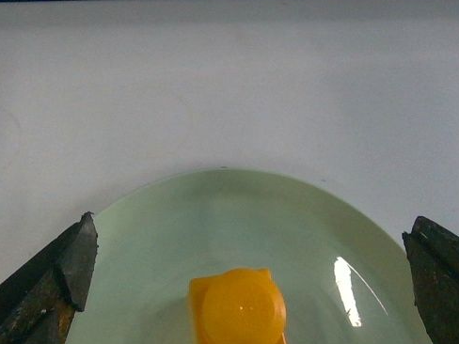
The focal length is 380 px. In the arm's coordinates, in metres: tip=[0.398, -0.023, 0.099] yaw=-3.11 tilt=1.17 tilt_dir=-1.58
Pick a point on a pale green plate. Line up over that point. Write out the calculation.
Pale green plate: at (202, 223)
Going straight down, the gripper lands at: (239, 273)
Error right in the image: about -0.011 m
Error up in the image: about 0.043 m
Image right, in the arm's axes = (cos(yaw), sin(yaw)) = (cos(-3.11), sin(-3.11)) = (-1.000, -0.032)
Image up, in the arm's axes = (-sin(yaw), cos(yaw)) = (0.032, -1.000)
Move = error right * image right + error up * image up = -0.011 * (-1.000, -0.032) + 0.043 * (0.032, -1.000) = (0.012, -0.043) m
Target = tip + move = (0.398, -0.023) + (0.012, -0.043) = (0.410, -0.066) m
Distance to move = sqrt(0.012^2 + (-0.043)^2) = 0.045 m
Lined up already (within 0.02 m)? 0.045 >= 0.02, so no
